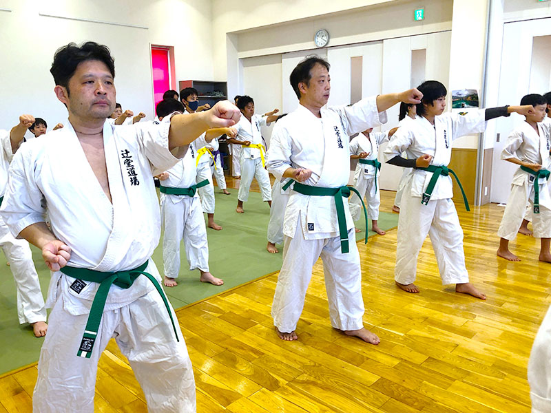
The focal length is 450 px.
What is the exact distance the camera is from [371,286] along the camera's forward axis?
11.0 feet

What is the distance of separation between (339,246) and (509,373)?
3.38ft

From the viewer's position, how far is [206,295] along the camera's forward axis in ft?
10.7

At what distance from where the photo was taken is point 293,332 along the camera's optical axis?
266 centimetres

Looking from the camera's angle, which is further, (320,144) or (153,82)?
(153,82)

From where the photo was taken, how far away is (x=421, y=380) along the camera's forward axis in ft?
7.14

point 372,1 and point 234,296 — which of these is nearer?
point 234,296

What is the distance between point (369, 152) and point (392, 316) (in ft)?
7.77

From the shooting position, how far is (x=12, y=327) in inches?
111

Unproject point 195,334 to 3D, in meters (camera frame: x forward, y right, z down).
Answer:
(2.70, -0.48, 0.77)

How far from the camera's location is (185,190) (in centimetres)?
331

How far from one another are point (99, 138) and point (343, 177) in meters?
1.36

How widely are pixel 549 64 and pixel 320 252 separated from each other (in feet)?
15.4

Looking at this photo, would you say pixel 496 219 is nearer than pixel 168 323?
No

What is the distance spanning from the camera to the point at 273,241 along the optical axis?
14.1 feet

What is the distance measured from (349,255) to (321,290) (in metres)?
0.91

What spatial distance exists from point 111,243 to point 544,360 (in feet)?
3.90

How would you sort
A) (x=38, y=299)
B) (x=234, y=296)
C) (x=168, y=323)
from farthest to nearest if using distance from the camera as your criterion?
(x=234, y=296) > (x=38, y=299) > (x=168, y=323)

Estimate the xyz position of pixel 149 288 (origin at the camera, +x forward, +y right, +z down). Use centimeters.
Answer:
(159, -44, 29)

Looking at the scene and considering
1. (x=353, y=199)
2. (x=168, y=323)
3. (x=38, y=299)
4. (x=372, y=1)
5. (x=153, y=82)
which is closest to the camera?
(x=168, y=323)

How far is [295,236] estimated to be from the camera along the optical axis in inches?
98.1

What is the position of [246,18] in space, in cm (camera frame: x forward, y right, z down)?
(876, -55, -363)

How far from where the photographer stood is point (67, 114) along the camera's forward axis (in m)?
7.21
